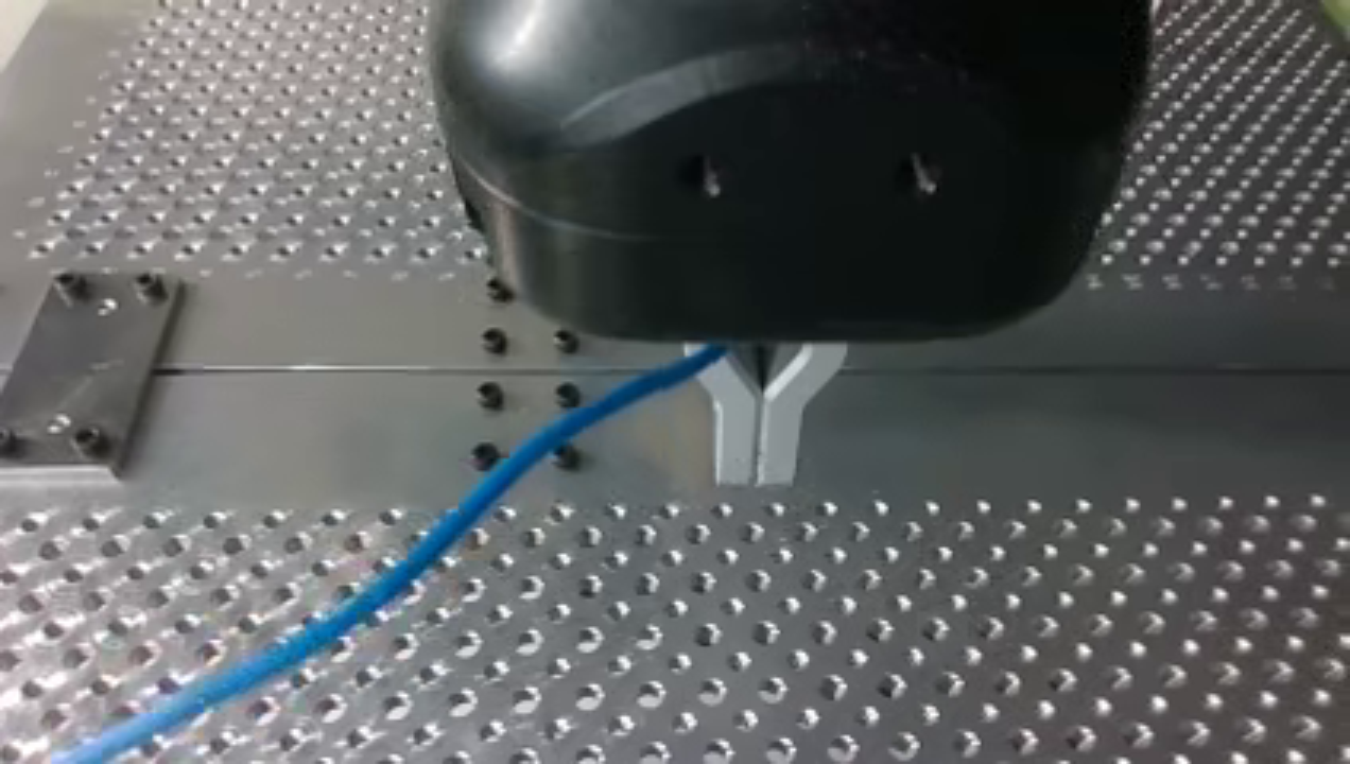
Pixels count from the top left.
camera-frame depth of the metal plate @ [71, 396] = 365 millimeters
